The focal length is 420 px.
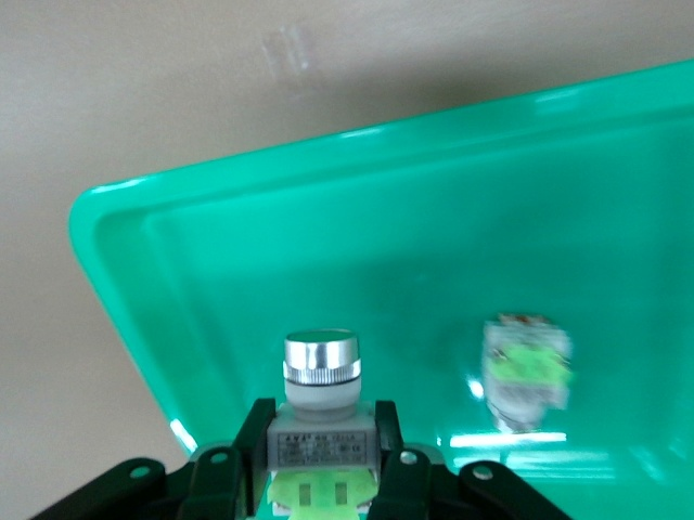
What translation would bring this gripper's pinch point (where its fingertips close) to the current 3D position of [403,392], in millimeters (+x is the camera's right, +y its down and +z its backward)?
(45, 20, -107)

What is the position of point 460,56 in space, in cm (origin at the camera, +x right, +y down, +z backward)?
(4.5, -8.6, -17.2)

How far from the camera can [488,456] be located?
282 millimetres

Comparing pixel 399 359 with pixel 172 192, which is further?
pixel 399 359

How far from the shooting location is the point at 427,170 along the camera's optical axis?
0.651 feet

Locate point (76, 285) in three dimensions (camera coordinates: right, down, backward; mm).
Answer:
(-188, 14, -286)

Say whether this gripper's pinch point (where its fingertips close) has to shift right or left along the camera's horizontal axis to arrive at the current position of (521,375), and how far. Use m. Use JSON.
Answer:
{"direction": "right", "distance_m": 0.099}

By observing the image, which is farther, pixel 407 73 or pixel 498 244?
pixel 498 244

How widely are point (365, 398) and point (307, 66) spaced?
203 millimetres

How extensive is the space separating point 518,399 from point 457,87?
0.161 m

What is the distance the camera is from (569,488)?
27.0 centimetres

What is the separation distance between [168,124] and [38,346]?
0.235 metres

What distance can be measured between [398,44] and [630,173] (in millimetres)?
114

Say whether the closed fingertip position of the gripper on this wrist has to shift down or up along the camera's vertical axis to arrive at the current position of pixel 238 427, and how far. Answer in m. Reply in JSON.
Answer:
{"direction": "down", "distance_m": 0.061}

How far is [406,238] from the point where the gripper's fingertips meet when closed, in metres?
0.101

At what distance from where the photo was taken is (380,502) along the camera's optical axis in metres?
0.091

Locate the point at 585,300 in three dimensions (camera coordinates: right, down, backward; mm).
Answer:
(120, 18, -214)

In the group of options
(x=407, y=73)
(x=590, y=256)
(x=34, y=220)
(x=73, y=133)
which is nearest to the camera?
(x=407, y=73)

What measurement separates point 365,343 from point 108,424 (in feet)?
0.845

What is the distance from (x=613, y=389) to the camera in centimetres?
23.6

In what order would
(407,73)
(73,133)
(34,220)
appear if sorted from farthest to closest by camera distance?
(34,220), (73,133), (407,73)

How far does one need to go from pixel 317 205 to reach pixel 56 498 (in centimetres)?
47.1

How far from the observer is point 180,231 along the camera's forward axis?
243 mm

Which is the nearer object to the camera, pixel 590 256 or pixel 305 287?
pixel 590 256

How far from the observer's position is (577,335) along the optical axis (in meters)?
0.224

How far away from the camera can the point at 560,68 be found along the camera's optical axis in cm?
16.7

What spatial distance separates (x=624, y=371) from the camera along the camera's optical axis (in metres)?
0.228
